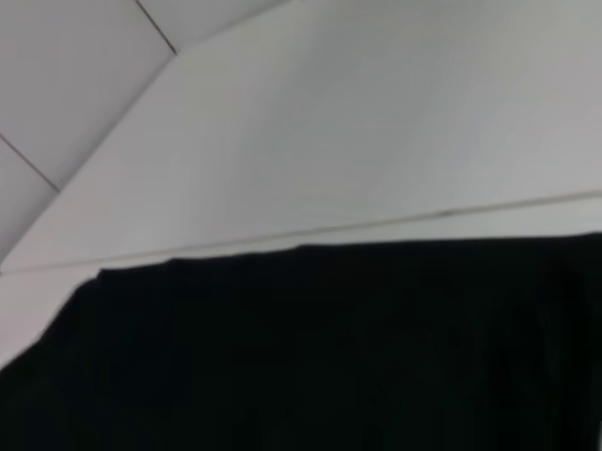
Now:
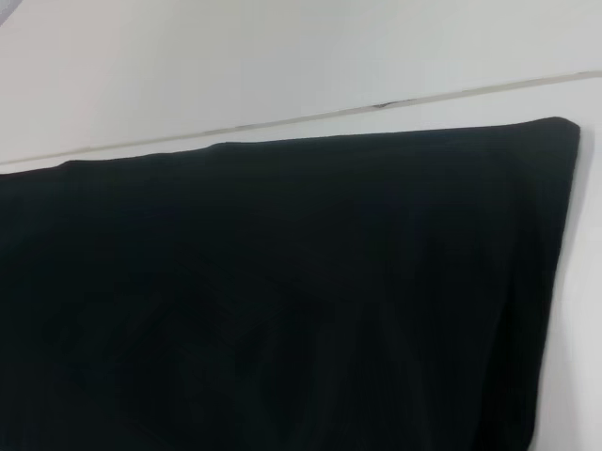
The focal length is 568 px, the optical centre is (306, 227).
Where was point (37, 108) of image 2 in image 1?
[144, 207]
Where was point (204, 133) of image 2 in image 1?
[289, 234]
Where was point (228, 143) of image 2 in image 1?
[310, 244]
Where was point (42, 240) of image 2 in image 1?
[150, 330]
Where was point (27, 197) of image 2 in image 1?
[137, 290]
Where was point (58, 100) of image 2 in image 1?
[162, 200]
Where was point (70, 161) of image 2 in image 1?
[173, 258]
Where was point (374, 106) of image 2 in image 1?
[442, 212]
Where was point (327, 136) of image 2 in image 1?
[399, 240]
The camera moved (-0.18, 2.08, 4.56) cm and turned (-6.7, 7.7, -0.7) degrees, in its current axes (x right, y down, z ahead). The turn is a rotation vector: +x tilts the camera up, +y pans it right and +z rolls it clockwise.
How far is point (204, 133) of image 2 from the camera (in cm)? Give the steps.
Same point in image 1: (289, 234)
Lens distortion: small
With the camera's turn undone = (289, 234) rotated by (6.7, -7.7, 0.7) degrees = (212, 166)
Shift in y = 166 - 133 = 33 px
Pixels from centre = 166 - 227 = -61 px
Depth = (focal length · move down - pixels from centre · move ahead) / shift = (568 · 2.08 - (-61) · 4.56) / 33 = (1181.44 - (-278.16)) / 33 = 1459.6 / 33 = 44.2 cm
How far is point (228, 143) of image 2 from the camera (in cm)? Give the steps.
Same point in image 1: (310, 244)
Lens distortion: small
With the camera's turn undone = (310, 244) rotated by (6.7, -7.7, 0.7) degrees = (233, 177)
Shift in y = 177 - 143 = 34 px
Pixels from centre = 177 - 227 = -50 px
Depth = (focal length · move down - pixels from centre · move ahead) / shift = (568 · 2.08 - (-50) · 4.56) / 34 = (1181.44 - (-228)) / 34 = 1409.44 / 34 = 41.5 cm
